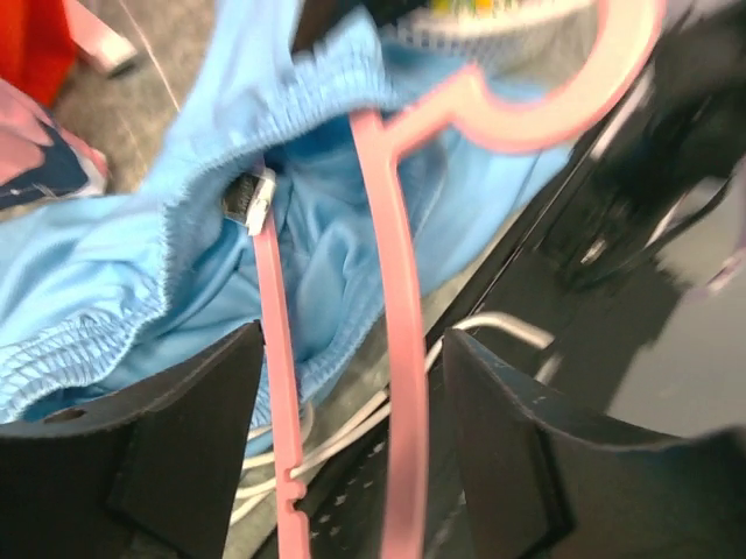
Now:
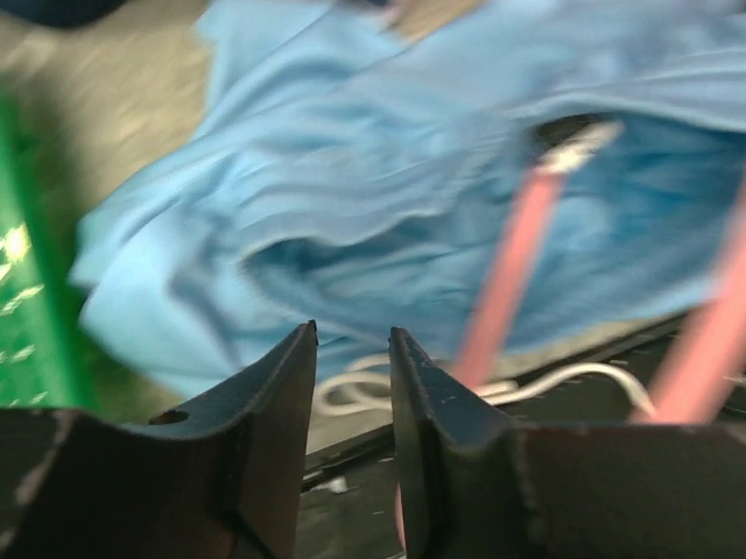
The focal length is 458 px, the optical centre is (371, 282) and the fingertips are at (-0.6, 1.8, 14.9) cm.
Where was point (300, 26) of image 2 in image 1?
[23, 237]
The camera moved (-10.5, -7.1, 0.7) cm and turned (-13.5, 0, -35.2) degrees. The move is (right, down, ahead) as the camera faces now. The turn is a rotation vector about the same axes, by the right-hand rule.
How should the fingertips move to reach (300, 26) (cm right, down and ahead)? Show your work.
Match in image 1: (23, 237)
Lens distortion: small
Without the rotation = (23, 237) rotated by (13.5, 0, 35.2) degrees = (118, -90)
Parallax in x = 118 - 300 = -182 px
Pixels from centre = 118 - 371 = -253 px
Depth = (focal length * move right - pixels from centre * move ahead) / parallax = (458 * (-10.5) - (-253) * 0.7) / (-182) = (-4809 - (-177.1)) / (-182) = -4631.9 / (-182) = 25.4 cm
Right of the camera ≈ -4.0 cm
Down from the camera ≈ -14.4 cm
Offset = (right, down, depth) - fingertips = (-4.0, -14.4, 25.4) - (-0.6, 1.8, 14.9) = (-3.4, -16.2, 10.5) cm
Between the fingers? no
